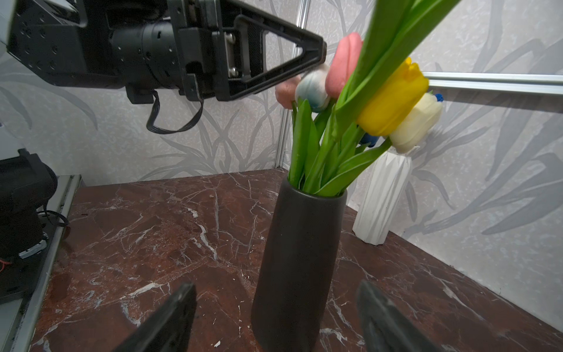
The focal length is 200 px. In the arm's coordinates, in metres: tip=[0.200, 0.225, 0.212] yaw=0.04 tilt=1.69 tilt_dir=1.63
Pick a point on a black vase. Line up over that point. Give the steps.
Black vase: at (303, 237)
Spot straight below the gripper: below the picture
Gap right in the picture: about 0.037 m
Gap up in the picture: about 0.093 m
Picture right, in the arm's axes = (cos(yaw), sin(yaw)) = (cos(0.04), sin(0.04)) = (0.999, 0.040)
Picture up, in the arm's axes = (-sin(yaw), cos(yaw)) = (-0.040, 0.999)
Move = gap right * picture right + gap up * picture up = 0.037 * (0.999, 0.040) + 0.093 * (-0.040, 0.999) = (0.033, 0.094) m
Target = tip + move = (0.200, 0.225) + (0.033, 0.094) = (0.233, 0.319) m
Length of the move = sqrt(0.033^2 + 0.094^2) = 0.100 m
Lined up before the move (within 0.02 m)? 0.100 >= 0.02, so no
